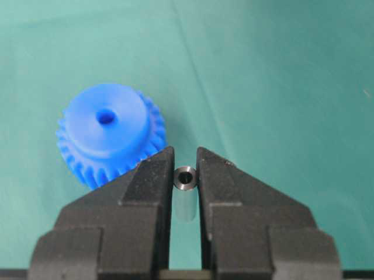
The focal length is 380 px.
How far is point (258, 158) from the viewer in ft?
0.995

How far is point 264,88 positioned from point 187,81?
0.069 meters

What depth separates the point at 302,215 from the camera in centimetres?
9.0

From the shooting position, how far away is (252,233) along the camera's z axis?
83 mm

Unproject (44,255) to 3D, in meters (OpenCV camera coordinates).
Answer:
(-0.029, 0.023, 0.078)

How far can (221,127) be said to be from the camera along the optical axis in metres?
0.318

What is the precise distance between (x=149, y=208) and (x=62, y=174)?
0.721 feet

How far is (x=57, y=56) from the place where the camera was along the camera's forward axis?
0.358 meters

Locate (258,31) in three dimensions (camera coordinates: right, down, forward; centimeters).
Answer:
(7.3, -11.2, 37.3)

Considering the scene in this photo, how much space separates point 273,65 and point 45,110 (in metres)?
0.209

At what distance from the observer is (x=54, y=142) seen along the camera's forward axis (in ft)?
1.024

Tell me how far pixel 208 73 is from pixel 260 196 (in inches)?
10.18

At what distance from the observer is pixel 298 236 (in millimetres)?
81

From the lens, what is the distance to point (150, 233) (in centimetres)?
8.8

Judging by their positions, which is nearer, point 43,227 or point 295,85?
point 43,227

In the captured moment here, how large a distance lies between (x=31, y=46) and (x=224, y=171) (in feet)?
1.014

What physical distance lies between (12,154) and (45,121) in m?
0.038

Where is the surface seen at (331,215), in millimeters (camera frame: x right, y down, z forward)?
(108, 52, 279)

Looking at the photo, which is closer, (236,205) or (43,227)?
(236,205)

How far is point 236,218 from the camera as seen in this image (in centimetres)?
9.0

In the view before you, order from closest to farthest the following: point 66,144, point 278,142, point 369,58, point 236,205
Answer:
1. point 236,205
2. point 66,144
3. point 278,142
4. point 369,58

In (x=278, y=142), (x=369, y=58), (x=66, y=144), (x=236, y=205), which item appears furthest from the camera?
(x=369, y=58)

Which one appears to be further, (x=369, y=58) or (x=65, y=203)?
(x=369, y=58)
